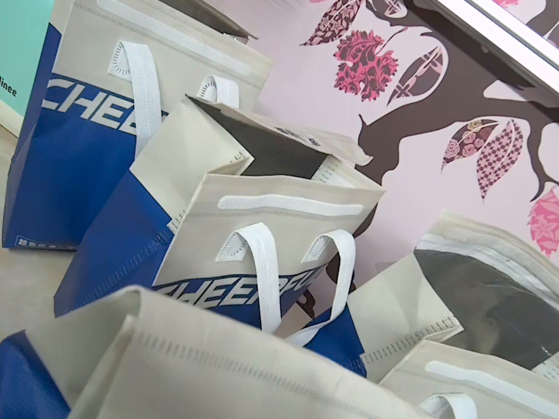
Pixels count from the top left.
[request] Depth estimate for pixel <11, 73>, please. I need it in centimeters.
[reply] 48.0 centimeters
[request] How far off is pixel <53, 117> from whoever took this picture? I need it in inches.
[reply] 12.7 inches
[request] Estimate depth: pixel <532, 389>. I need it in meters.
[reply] 0.295 meters
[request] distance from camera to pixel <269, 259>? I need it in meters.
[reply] 0.284 meters
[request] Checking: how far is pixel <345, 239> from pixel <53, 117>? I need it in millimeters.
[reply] 255 millimeters
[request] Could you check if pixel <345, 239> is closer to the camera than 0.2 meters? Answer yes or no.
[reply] no
